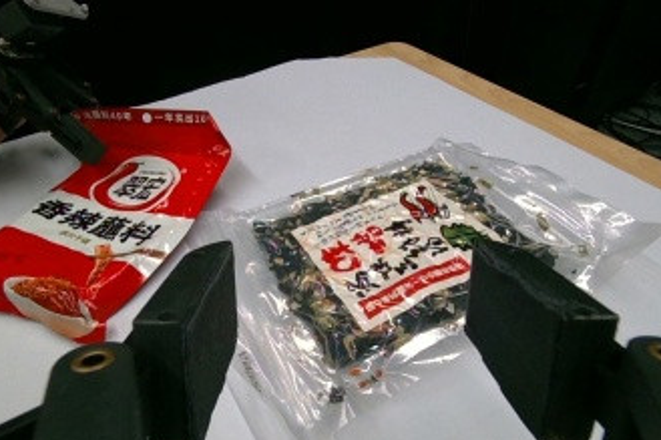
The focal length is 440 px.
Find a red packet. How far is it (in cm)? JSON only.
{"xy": [59, 268], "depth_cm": 29.1}
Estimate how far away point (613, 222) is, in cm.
28.7
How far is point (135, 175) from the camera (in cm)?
37.5
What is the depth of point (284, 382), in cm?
24.1
